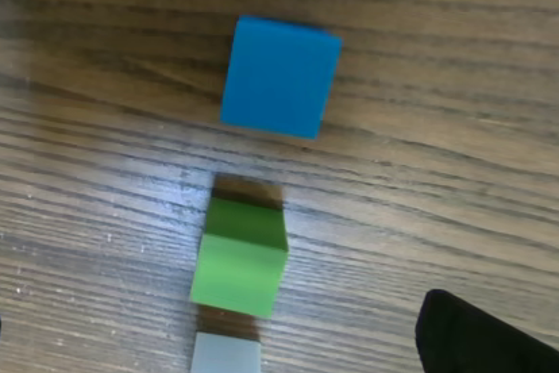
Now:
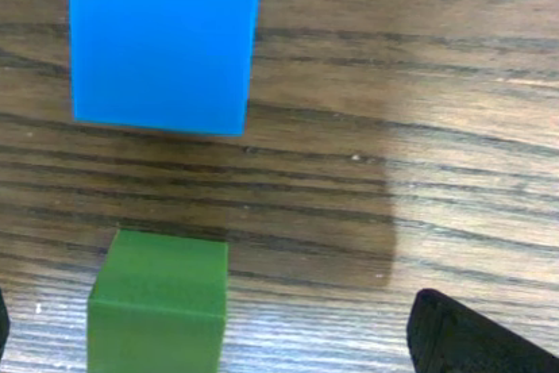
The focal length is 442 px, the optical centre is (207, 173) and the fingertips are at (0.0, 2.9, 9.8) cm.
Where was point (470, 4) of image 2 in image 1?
[457, 71]
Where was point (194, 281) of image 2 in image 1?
[266, 231]
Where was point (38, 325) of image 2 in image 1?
[141, 261]
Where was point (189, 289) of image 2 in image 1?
[264, 235]
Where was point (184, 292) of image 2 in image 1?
[261, 236]
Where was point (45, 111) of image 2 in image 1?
[176, 113]
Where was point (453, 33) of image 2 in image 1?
[445, 87]
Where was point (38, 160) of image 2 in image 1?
[164, 144]
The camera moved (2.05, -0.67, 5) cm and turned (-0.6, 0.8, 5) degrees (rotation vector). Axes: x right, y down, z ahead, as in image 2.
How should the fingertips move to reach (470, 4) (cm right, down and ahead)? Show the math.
Same point in image 1: (457, 71)
Lens distortion: small
With the camera's turn undone = (457, 71) rotated by (0.6, -0.8, -5) degrees = (440, 46)
Shift in y = 46 - 4 = 42 px
Pixels from centre = 46 - 173 = -127 px
Depth = (focal length * move down - pixels from centre * move ahead) / shift = (442 * (-0.67) - (-127) * 5) / 42 = (-296.14 - (-635)) / 42 = 338.86 / 42 = 8.1 cm
Right of the camera = (x - centre x) * depth / focal length = (470 - 207) * 8.1 / 442 = 4.8 cm
Down from the camera = (y - centre y) * depth / focal length = (4 - 173) * 8.1 / 442 = -3.1 cm
From the fingertips = (right, down, depth) - fingertips = (4.8, -3.1, 8.1) - (0.0, 2.9, 9.8) = (4.8, -6.0, -1.7) cm
Is that point where the fingertips would close? no
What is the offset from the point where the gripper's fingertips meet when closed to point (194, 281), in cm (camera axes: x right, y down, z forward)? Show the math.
Same point in image 1: (266, 231)
Lens distortion: small
With the camera's turn undone = (266, 231) rotated by (0.6, -0.8, -5) degrees = (264, 221)
Shift in x = 264 - 194 = 70 px
Pixels from centre = 264 - 207 = 57 px
Depth = (focal length * move right - pixels from centre * move ahead) / shift = (442 * 2.05 - 57 * 5) / 70 = (906.1 - 285) / 70 = 621.1 / 70 = 8.9 cm
Right of the camera = (x - centre x) * depth / focal length = (194 - 207) * 8.9 / 442 = -0.3 cm
Down from the camera = (y - centre y) * depth / focal length = (281 - 173) * 8.9 / 442 = 2.2 cm
From the fingertips = (right, down, depth) - fingertips = (-0.3, 2.2, 8.9) - (0.0, 2.9, 9.8) = (-0.3, -0.7, -0.9) cm
Is that point where the fingertips would close? maybe
